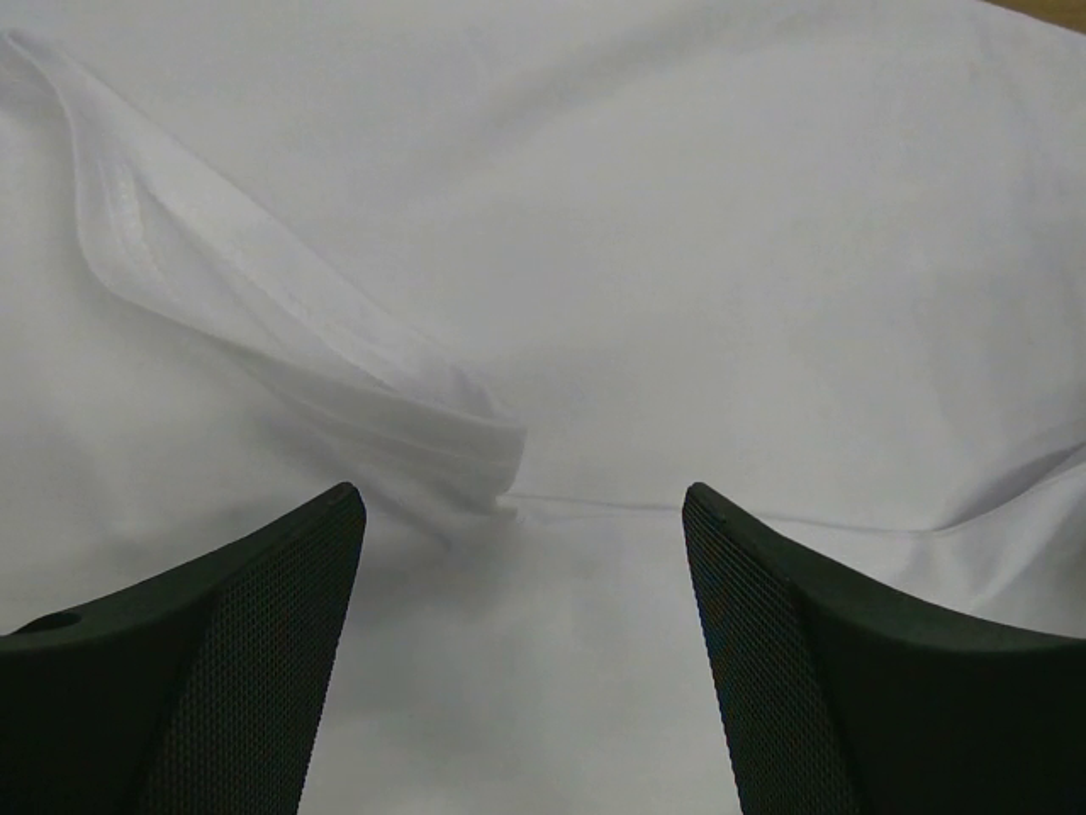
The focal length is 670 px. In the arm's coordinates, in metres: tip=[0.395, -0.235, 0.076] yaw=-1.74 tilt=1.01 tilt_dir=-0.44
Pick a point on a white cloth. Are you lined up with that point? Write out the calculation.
White cloth: pixel (749, 247)
Spot straight below the gripper: (457, 492)
Offset right in the image ≈ 0.108 m
Offset up in the image ≈ 0.087 m
Image right, in the arm's axes = (cos(yaw), sin(yaw)) = (cos(-1.74), sin(-1.74)) = (-0.168, -0.986)
Image up, in the arm's axes = (-sin(yaw), cos(yaw)) = (0.986, -0.168)
Move = offset right × image right + offset up × image up = 0.108 × (-0.168, -0.986) + 0.087 × (0.986, -0.168) = (0.068, -0.121) m
Goal = tip + move = (0.395, -0.235) + (0.068, -0.121) = (0.463, -0.356) m
Distance to move = √(0.068² + (-0.121)²) = 0.139 m
Lined up (within 0.02 m)? 0.139 ≥ 0.02, so no
